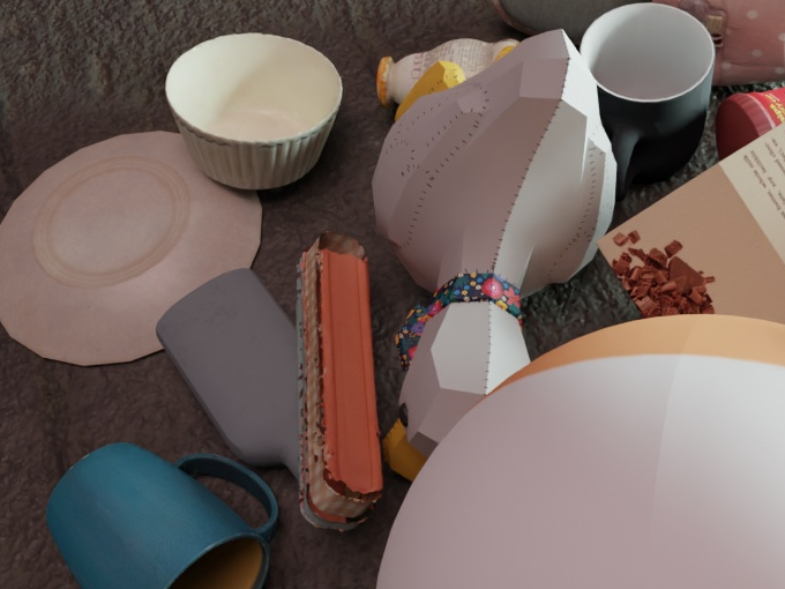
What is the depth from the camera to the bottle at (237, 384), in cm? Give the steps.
Edges: (182, 298), (297, 475)
True size across the line of sight: about 12.5 cm
Size in the image = sqrt((297 - 182)^2 + (475 - 298)^2) = 211 px
Focal length: about 1060 px
Depth = focal length * true size / size in the image = 1060 * 12.5 / 211 = 62.8 cm
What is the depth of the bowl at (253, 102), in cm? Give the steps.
Edges: (164, 92), (343, 92)
True size across the line of sight: about 12.3 cm
Size in the image = 343 - 164 = 179 px
Depth = focal length * true size / size in the image = 1060 * 12.3 / 179 = 72.8 cm
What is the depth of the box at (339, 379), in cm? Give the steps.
Edges: (337, 234), (341, 528)
True size across the line of sight: about 16.7 cm
Size in the image = sqrt((341 - 337)^2 + (528 - 234)^2) = 294 px
Depth = focal length * true size / size in the image = 1060 * 16.7 / 294 = 60.2 cm
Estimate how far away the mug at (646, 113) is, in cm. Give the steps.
Edges: (623, 5), (622, 198)
True size across the line of sight: about 12.6 cm
Size in the image = sqrt((623 - 622)^2 + (198 - 5)^2) = 193 px
Depth = focal length * true size / size in the image = 1060 * 12.6 / 193 = 69.2 cm
